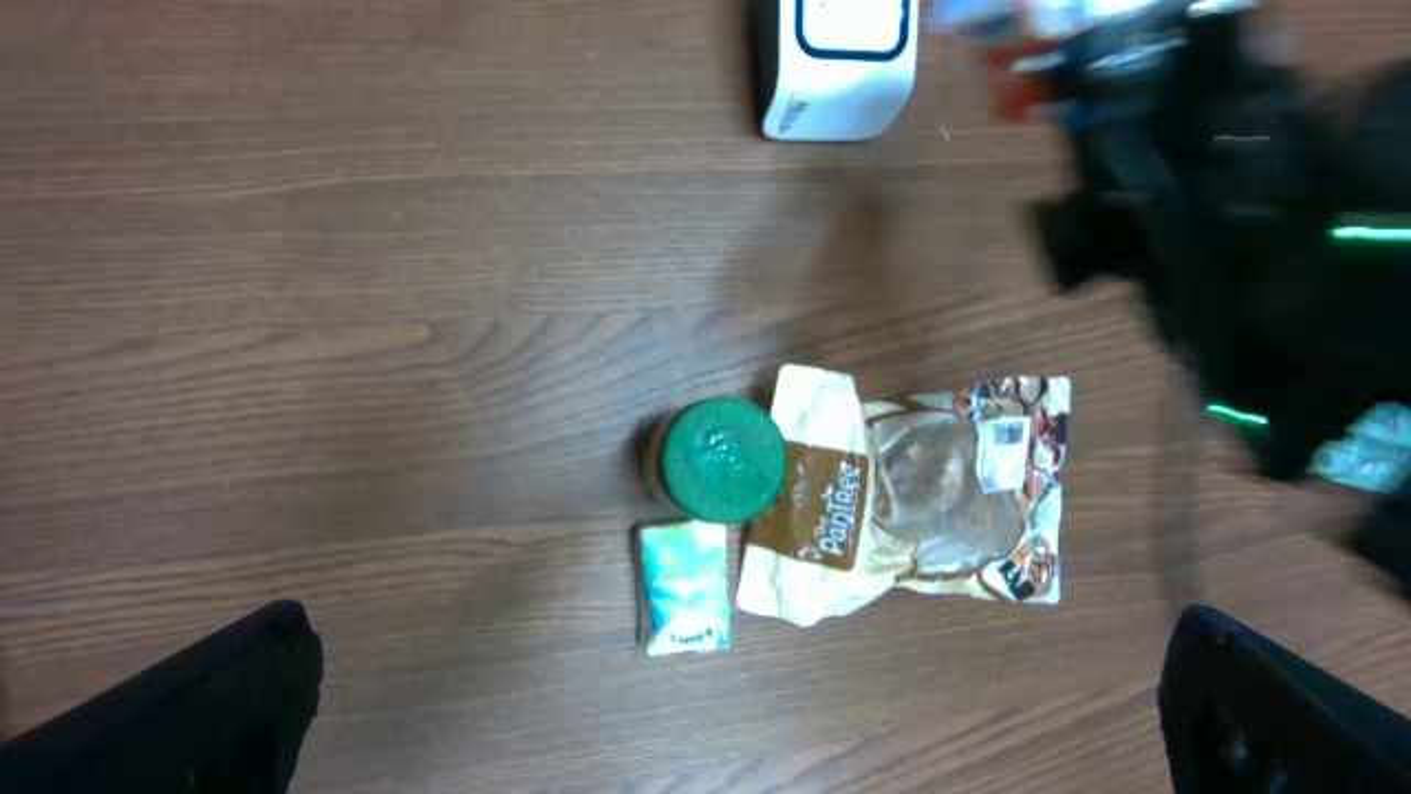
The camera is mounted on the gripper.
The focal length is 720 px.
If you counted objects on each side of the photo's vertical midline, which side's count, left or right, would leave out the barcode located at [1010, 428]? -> Left
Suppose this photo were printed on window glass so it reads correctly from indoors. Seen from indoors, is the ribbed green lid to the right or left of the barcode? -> Left
